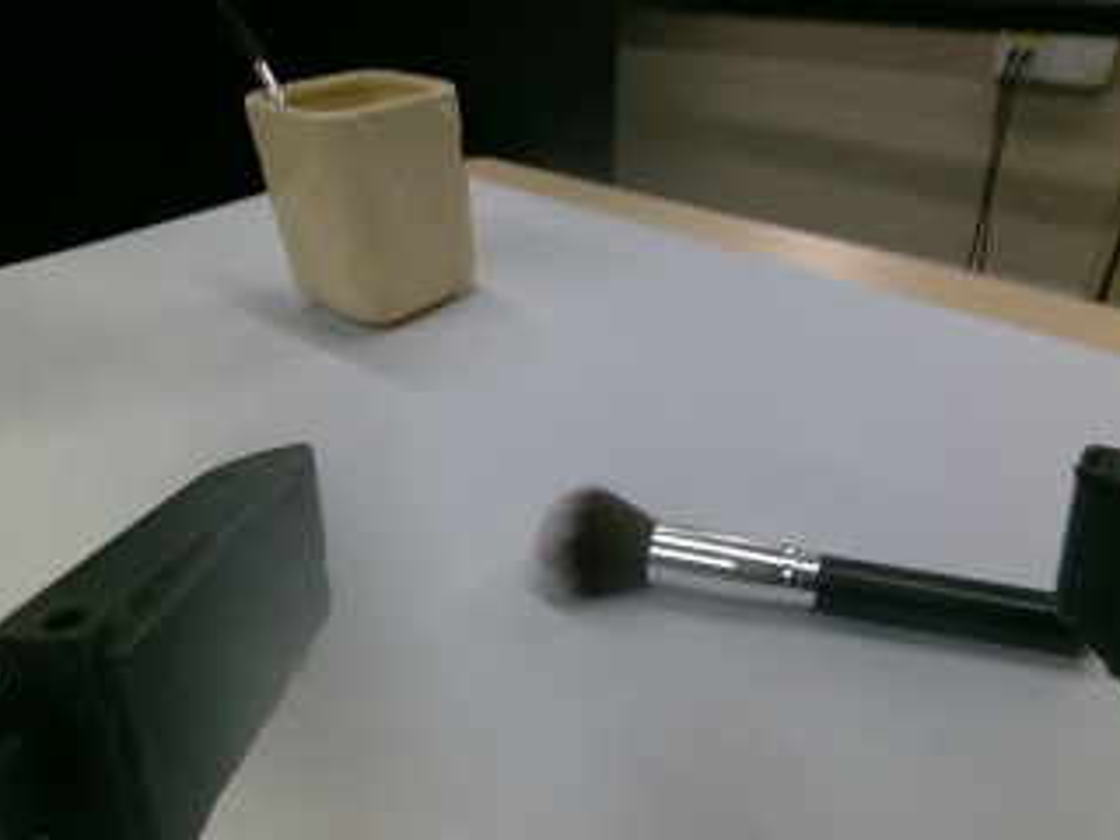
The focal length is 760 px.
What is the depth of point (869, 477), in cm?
28.2
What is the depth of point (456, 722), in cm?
20.4
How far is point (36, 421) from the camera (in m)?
0.331
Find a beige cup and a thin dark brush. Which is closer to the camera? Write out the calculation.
Beige cup: pixel (358, 138), depth ≈ 33.9 cm
Thin dark brush: pixel (593, 530), depth ≈ 23.0 cm
Compare the depths: 23.0 < 33.9
Closer to the camera: thin dark brush
